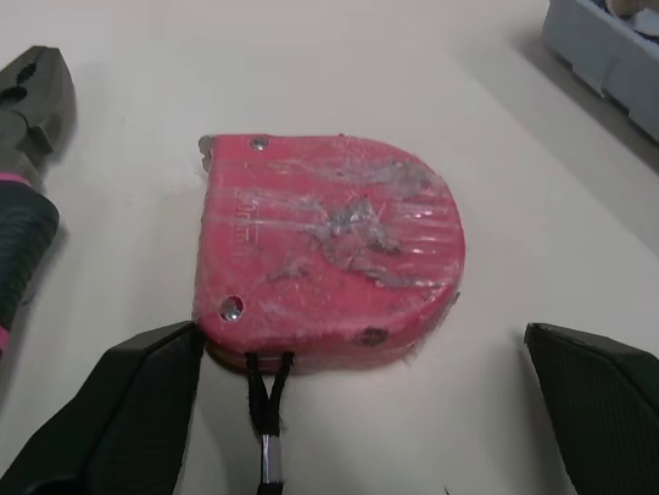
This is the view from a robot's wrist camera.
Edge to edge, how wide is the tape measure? 0.054 m
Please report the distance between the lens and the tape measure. 0.098 m
